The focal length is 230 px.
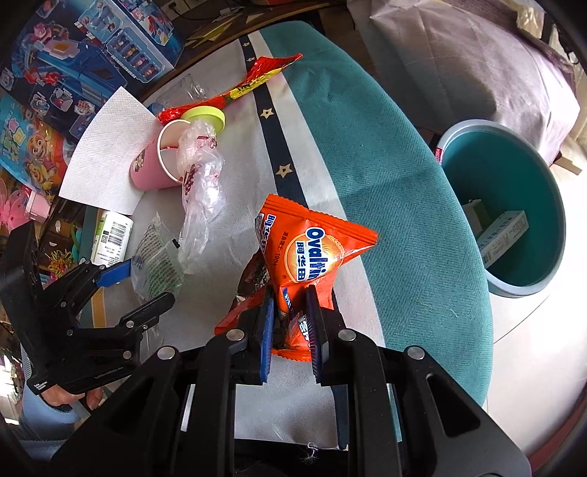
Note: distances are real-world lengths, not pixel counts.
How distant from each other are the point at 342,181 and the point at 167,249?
0.515 ft

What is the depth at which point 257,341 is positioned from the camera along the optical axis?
0.254ft

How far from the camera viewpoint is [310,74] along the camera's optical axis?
23.4cm

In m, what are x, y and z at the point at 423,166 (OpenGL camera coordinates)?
(0.113, 0.059, -0.160)

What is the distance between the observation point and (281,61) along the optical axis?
247 millimetres

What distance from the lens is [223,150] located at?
0.775 feet

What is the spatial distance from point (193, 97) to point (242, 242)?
0.718ft

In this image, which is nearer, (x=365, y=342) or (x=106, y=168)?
(x=365, y=342)

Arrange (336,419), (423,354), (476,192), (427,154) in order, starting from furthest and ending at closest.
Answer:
1. (476,192)
2. (427,154)
3. (336,419)
4. (423,354)

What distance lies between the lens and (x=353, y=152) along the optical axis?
18.3cm

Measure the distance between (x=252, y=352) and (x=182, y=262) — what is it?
133 millimetres

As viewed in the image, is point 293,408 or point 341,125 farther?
point 341,125

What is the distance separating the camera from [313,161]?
7.59 inches

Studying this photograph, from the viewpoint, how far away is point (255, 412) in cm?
14.6

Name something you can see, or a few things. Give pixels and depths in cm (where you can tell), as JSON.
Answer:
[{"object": "orange Ovaltine packet", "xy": [312, 252], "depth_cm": 11.4}, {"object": "teal bin", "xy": [514, 205]}]

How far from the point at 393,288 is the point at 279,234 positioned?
0.092 meters

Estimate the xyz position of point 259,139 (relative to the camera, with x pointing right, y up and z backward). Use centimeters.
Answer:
(-3.3, 10.3, -22.3)

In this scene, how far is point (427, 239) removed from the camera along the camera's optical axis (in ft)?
0.480
